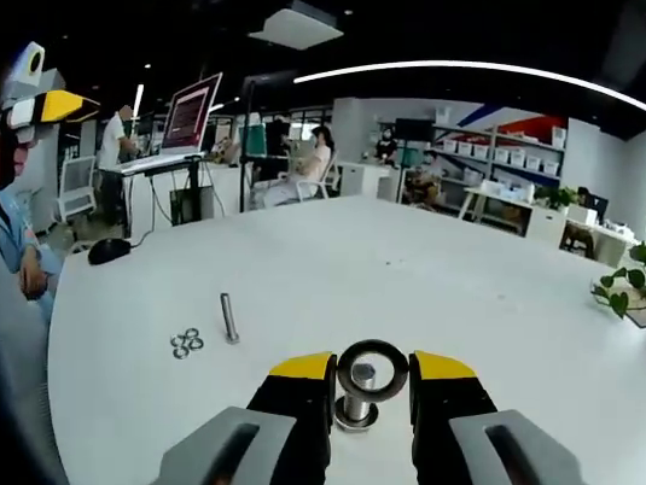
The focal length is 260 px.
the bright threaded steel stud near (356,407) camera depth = 6 inches.
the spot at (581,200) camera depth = 78 inches.
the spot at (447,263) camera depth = 19 inches.
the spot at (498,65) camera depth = 103 inches.
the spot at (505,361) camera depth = 9 inches.
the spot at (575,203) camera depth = 79 inches.
